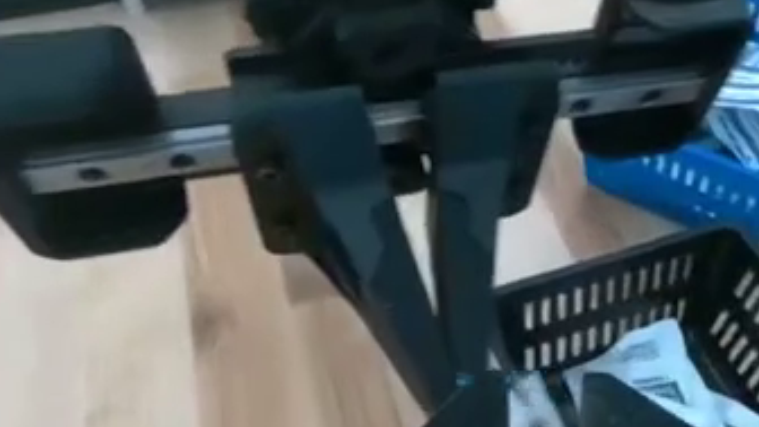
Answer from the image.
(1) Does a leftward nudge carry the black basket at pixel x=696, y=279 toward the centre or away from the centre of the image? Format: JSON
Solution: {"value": "toward the centre"}
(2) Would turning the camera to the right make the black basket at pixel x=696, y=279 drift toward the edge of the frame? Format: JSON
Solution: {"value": "no"}
